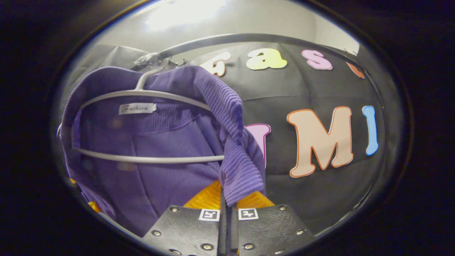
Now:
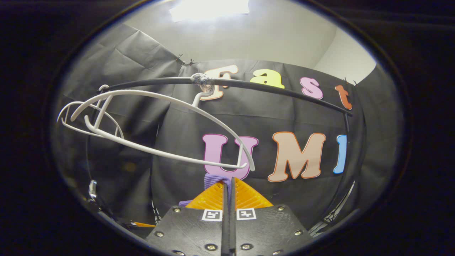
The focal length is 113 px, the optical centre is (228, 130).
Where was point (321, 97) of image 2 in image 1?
[330, 67]
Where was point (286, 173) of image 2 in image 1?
[313, 163]
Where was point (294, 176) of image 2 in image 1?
[323, 166]
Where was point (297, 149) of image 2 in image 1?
[322, 130]
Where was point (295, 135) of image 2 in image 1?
[315, 112]
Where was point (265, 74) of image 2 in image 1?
[261, 54]
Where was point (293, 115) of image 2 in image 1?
[306, 89]
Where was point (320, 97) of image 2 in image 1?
[329, 67]
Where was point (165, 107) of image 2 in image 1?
hidden
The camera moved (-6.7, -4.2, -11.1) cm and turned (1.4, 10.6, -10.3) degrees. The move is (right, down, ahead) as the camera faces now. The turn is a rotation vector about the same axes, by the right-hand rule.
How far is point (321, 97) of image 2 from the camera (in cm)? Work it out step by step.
Match in image 1: (330, 67)
Lens distortion: too large to triangulate
Estimated depth ≈ 58.7 cm
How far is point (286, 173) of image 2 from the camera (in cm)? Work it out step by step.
Match in image 1: (313, 163)
Lens distortion: too large to triangulate
Estimated depth ≈ 49.7 cm
